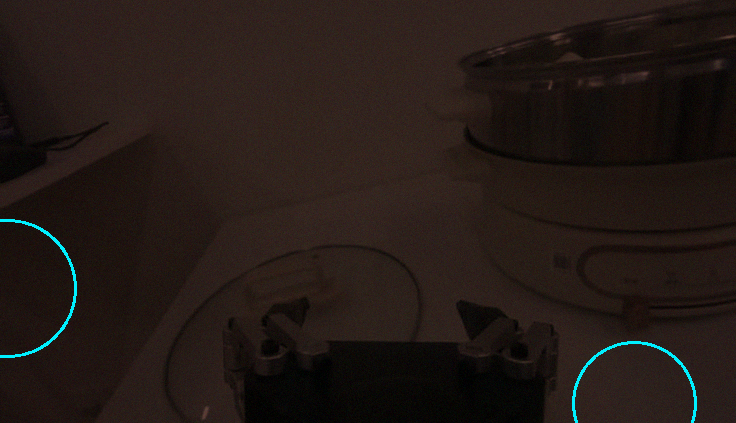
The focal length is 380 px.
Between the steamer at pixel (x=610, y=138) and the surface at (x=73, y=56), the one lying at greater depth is the surface at (x=73, y=56).
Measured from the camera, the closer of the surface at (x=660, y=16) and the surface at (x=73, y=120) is the surface at (x=660, y=16).
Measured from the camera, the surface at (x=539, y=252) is 344 millimetres away.
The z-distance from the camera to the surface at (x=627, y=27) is 421 millimetres.
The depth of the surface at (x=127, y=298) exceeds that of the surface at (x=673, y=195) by 551 millimetres.
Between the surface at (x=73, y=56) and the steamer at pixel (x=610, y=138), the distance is 769 millimetres.
